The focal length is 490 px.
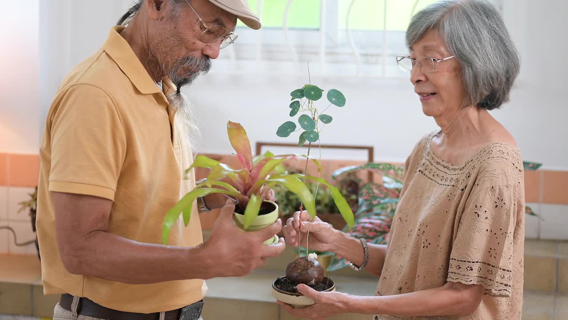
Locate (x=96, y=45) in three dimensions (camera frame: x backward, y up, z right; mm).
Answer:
(-2980, 694, -1141)

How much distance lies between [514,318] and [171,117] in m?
1.09

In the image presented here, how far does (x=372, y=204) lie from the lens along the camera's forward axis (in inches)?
95.0

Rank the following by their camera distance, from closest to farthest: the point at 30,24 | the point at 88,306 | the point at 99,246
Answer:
1. the point at 99,246
2. the point at 88,306
3. the point at 30,24

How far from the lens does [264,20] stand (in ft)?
9.98

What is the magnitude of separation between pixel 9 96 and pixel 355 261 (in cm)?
222

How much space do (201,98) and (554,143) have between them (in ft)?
6.80

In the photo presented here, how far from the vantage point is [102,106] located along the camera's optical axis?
41.3 inches

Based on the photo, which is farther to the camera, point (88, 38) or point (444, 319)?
point (88, 38)

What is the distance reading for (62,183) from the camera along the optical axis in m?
0.99

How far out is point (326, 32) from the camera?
3.03 meters

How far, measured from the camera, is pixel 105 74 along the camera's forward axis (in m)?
1.10

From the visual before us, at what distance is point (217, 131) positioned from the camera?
3.01m

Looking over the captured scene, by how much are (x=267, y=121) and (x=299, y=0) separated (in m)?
0.76

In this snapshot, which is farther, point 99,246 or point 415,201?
point 415,201

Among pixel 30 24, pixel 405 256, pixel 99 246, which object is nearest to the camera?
pixel 99 246

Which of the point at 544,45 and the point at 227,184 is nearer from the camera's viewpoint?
the point at 227,184

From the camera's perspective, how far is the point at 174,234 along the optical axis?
1239 millimetres

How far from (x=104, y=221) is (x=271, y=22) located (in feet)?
7.41

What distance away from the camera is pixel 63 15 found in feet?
9.57

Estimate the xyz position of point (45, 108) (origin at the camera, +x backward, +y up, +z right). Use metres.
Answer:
(-2.81, 0.29, -1.36)

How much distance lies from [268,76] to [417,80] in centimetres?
167

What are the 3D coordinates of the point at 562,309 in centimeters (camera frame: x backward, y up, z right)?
(-224, -68, 127)
